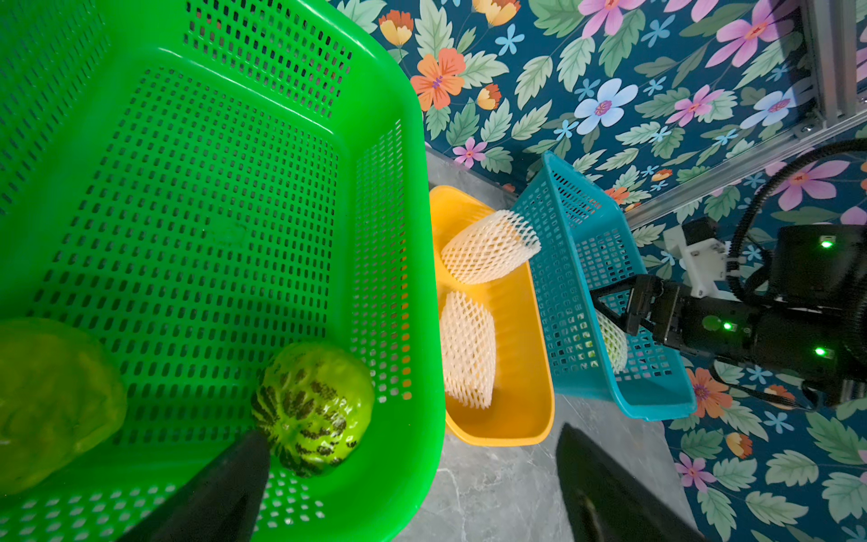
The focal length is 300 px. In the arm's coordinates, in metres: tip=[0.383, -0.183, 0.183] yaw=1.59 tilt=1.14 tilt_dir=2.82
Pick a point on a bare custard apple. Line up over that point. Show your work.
Bare custard apple: at (314, 408)
Where the gripper would land: (310, 457)
Error right in the picture: about -0.005 m
Error up in the picture: about 0.022 m
Picture right, in the arm's axes = (cos(yaw), sin(yaw)) = (cos(1.59), sin(1.59)) = (-0.019, 1.000)
Picture up, in the arm's axes = (-sin(yaw), cos(yaw)) = (-1.000, -0.019)
Move = error right * picture right + error up * picture up = -0.005 * (-0.019, 1.000) + 0.022 * (-1.000, -0.019) = (-0.022, -0.005) m
Goal = tip + move = (0.383, -0.183) + (-0.022, -0.005) = (0.361, -0.188) m
Distance to move = sqrt((-0.022)^2 + (-0.005)^2) = 0.023 m
Lined up already (within 0.02 m)? 0.023 >= 0.02, so no
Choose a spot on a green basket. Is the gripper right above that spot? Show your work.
Green basket: at (197, 197)
Where the gripper would land: (310, 457)
Error right in the picture: about -0.103 m
Error up in the picture: about 0.165 m
Picture right, in the arm's axes = (cos(yaw), sin(yaw)) = (cos(1.59), sin(1.59)) = (-0.019, 1.000)
Picture up, in the arm's axes = (-sin(yaw), cos(yaw)) = (-1.000, -0.019)
Move = error right * picture right + error up * picture up = -0.103 * (-0.019, 1.000) + 0.165 * (-1.000, -0.019) = (-0.163, -0.106) m
Goal = tip + move = (0.383, -0.183) + (-0.163, -0.106) = (0.220, -0.289) m
Distance to move = sqrt((-0.163)^2 + (-0.106)^2) = 0.194 m
Lined up (within 0.02 m)? 0.194 >= 0.02, so no
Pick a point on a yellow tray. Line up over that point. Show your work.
Yellow tray: at (515, 418)
Where the gripper would land: (310, 457)
Error right in the picture: about 0.219 m
Error up in the picture: about 0.039 m
Picture right, in the arm's axes = (cos(yaw), sin(yaw)) = (cos(1.59), sin(1.59)) = (-0.019, 1.000)
Picture up, in the arm's axes = (-sin(yaw), cos(yaw)) = (-1.000, -0.019)
Move = error right * picture right + error up * picture up = 0.219 * (-0.019, 1.000) + 0.039 * (-1.000, -0.019) = (-0.043, 0.218) m
Goal = tip + move = (0.383, -0.183) + (-0.043, 0.218) = (0.340, 0.035) m
Distance to move = sqrt((-0.043)^2 + 0.218^2) = 0.222 m
Lined up already (within 0.02 m)? 0.222 >= 0.02, so no
